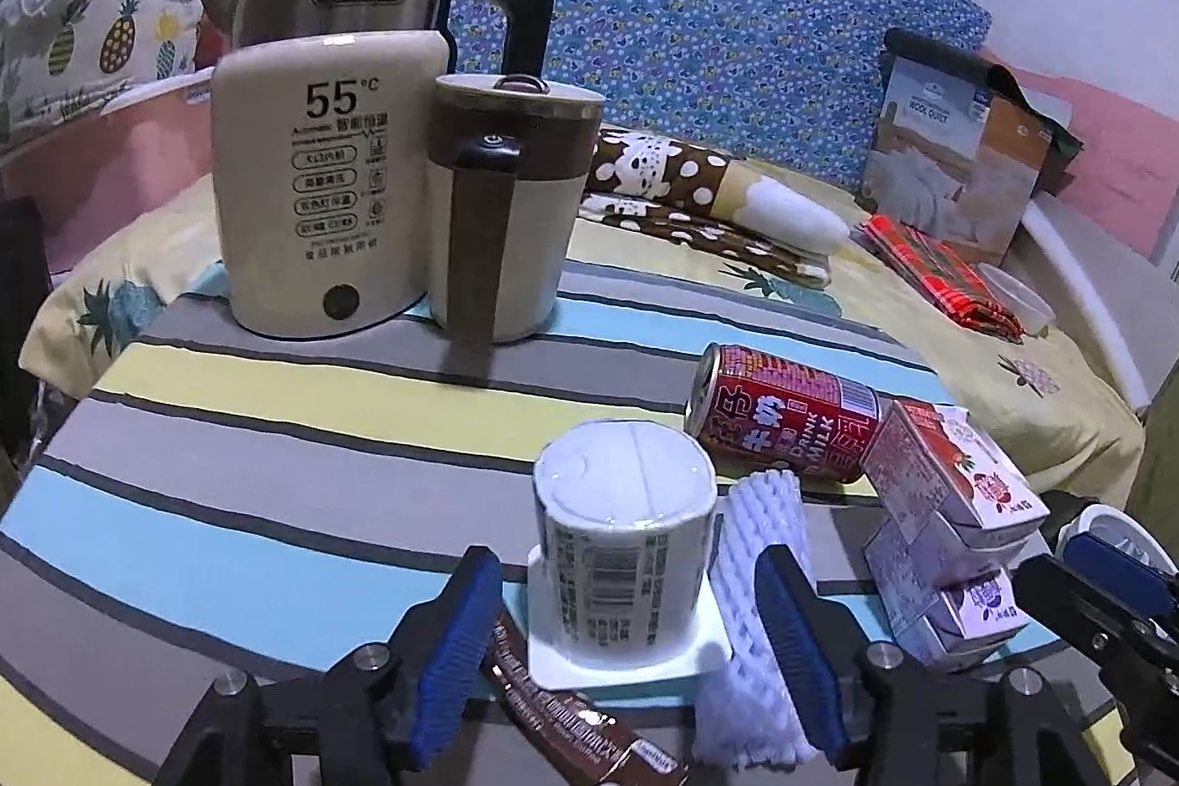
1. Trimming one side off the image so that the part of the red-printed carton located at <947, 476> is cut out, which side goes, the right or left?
Right.
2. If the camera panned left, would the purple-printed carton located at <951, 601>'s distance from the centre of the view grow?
Yes.
